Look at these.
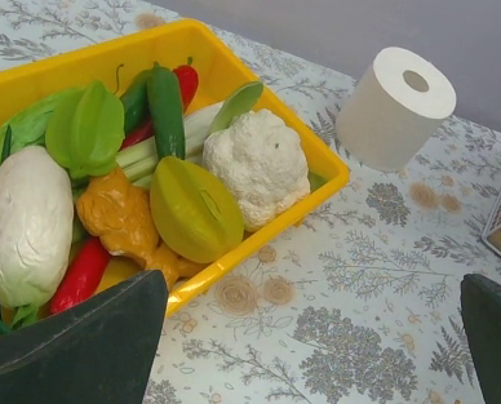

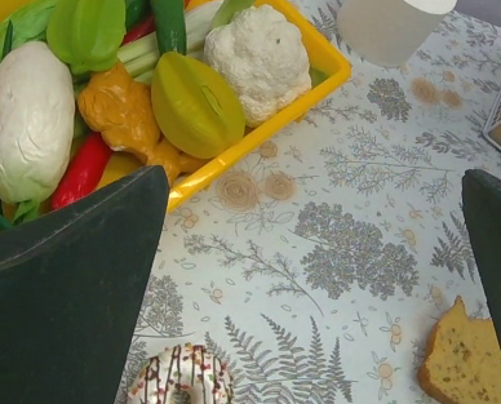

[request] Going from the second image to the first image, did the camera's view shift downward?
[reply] no
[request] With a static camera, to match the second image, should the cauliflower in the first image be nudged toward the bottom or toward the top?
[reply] toward the top
